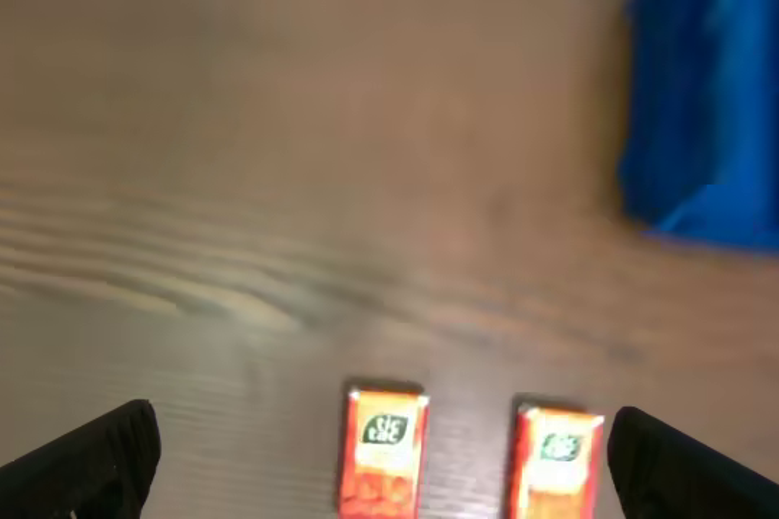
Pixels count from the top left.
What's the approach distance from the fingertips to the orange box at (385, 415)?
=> About 9.9 cm, forward only.
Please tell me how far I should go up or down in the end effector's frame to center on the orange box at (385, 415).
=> Move the gripper 9.4 cm down.
